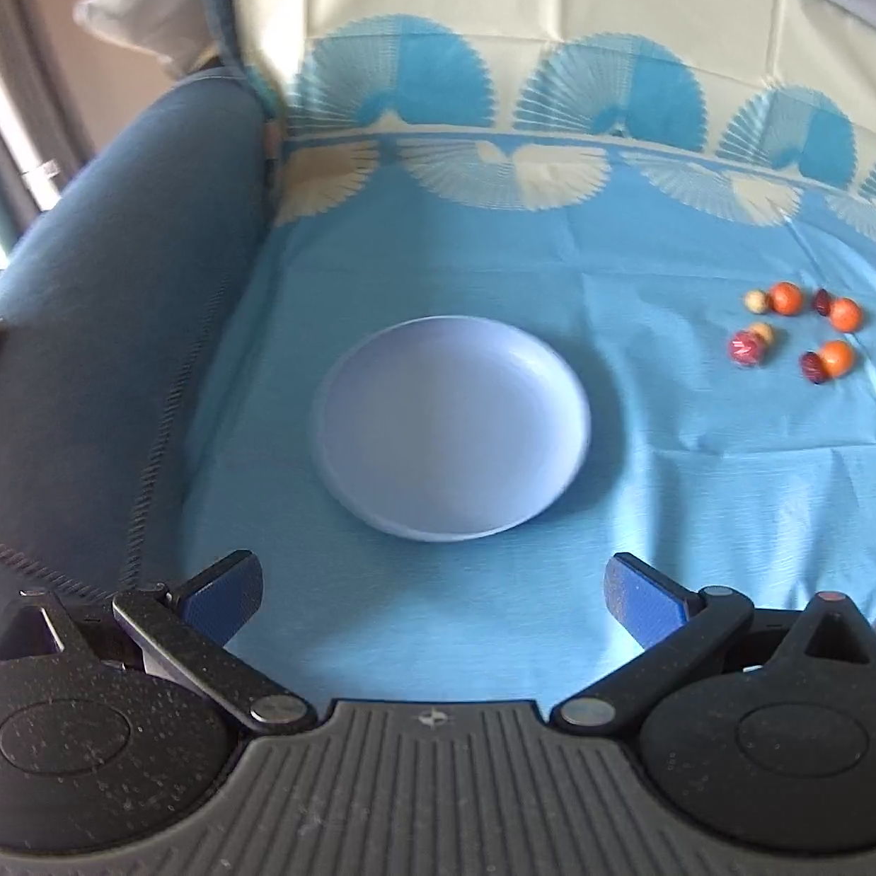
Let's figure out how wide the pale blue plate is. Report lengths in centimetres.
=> 19.9 cm.
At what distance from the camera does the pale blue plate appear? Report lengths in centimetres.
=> 38.8 cm.
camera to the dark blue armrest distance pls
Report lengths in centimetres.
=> 29.5 cm.
